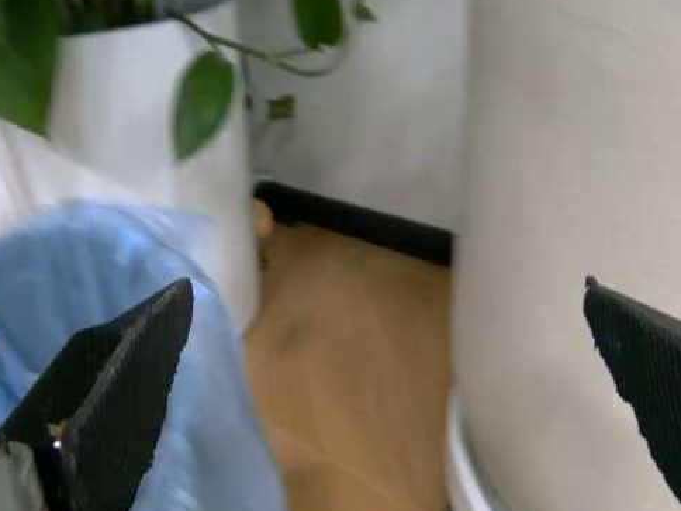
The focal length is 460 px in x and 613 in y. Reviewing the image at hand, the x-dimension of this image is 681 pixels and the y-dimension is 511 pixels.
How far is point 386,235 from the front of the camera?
1024 millimetres

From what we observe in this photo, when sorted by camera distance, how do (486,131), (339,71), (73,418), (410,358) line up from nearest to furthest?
(73,418) < (486,131) < (410,358) < (339,71)

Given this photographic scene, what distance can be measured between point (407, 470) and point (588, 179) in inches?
17.19

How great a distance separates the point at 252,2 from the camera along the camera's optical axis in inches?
39.74

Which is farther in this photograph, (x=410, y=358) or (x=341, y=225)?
(x=341, y=225)

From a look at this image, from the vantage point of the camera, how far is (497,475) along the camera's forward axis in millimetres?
423

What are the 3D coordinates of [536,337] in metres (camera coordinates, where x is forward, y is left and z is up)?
(0.330, -0.144, -0.045)

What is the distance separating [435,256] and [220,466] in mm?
832

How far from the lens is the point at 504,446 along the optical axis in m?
0.39

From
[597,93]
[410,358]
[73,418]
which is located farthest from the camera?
[410,358]

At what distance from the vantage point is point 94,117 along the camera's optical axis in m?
0.58

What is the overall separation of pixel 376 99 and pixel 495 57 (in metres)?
0.62

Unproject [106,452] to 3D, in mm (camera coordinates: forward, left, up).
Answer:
(77, 40, -26)

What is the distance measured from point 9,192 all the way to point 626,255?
102.5cm

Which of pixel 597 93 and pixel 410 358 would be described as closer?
pixel 597 93

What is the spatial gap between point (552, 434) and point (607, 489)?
4.4cm

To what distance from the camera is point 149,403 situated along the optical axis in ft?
0.31

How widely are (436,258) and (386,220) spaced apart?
128 millimetres

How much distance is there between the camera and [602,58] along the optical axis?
0.25m

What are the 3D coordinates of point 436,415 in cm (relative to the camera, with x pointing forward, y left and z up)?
(68.4, -14.7, -18.4)

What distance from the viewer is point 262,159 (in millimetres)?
1140

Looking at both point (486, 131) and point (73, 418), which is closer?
point (73, 418)

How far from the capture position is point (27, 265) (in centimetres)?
26.9
